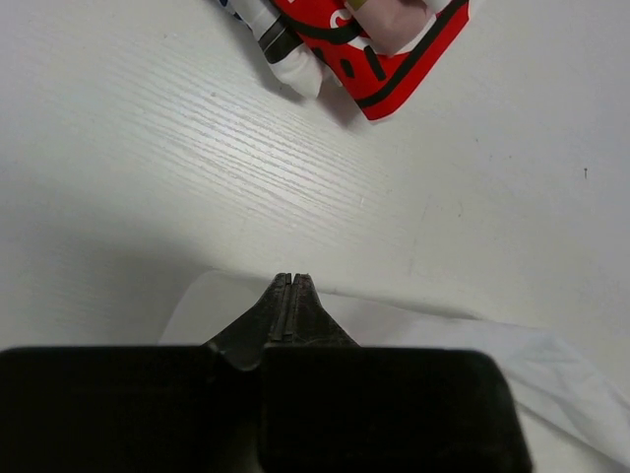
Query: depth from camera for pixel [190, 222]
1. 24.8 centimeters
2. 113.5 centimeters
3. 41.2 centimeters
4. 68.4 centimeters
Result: 1
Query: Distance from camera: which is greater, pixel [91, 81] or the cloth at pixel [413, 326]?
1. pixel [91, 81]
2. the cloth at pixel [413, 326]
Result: 2
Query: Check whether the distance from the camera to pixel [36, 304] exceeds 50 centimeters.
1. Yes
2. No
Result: 2
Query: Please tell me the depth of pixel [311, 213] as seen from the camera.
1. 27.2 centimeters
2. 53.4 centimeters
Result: 1
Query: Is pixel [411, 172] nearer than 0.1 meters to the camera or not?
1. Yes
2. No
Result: 2
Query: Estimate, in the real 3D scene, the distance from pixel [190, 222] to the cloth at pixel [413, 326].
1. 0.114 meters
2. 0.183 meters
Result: 2
